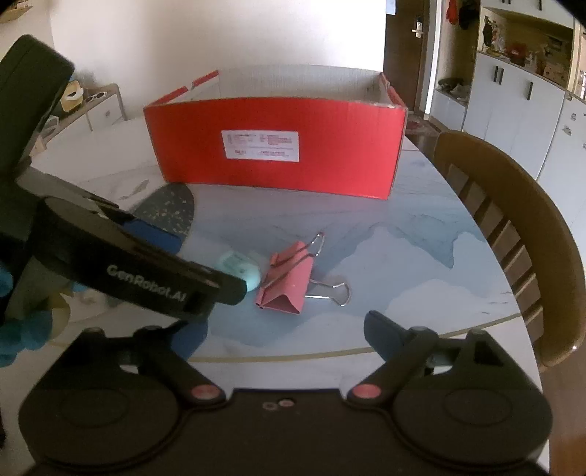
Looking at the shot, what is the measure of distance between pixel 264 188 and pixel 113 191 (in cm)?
22.5

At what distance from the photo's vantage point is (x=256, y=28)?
0.876m

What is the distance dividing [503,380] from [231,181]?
304 millimetres

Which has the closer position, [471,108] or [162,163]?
[162,163]

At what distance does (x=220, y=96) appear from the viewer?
41.3 cm

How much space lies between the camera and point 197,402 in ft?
0.170

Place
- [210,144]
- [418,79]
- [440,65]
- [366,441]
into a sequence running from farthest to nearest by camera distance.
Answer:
[418,79], [440,65], [210,144], [366,441]

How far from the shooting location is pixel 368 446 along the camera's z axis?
1.54 inches

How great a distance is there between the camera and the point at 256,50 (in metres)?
0.955

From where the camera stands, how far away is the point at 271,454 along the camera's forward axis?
0.038 metres

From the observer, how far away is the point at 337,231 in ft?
0.817

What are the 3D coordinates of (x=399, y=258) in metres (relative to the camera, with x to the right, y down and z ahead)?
(0.098, 0.008, 0.223)

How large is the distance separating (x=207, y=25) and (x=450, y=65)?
8.275 ft

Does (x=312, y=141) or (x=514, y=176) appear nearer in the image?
(x=312, y=141)

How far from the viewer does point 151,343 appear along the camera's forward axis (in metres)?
0.078

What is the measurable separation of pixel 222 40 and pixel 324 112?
1089mm

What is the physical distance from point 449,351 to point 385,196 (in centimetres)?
22.7

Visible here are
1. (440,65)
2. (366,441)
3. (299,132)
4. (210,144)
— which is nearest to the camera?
(366,441)

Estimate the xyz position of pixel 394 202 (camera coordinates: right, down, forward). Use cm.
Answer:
(11.7, -5.1, 27.8)

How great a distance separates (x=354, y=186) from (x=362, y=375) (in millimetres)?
190

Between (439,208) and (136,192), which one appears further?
(136,192)

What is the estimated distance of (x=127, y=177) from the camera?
13.87 inches

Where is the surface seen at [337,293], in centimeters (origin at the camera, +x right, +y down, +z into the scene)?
(3.9, 3.4, 20.3)
